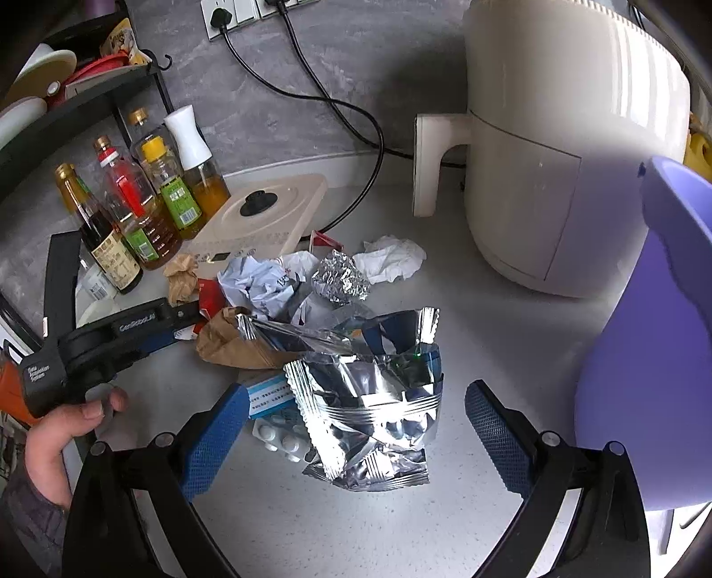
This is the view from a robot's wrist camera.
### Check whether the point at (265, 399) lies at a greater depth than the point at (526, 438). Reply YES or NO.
YES

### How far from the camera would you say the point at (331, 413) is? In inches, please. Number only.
4.4

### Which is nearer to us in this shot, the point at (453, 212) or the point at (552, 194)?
point at (552, 194)

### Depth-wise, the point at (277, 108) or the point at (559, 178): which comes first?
point at (559, 178)

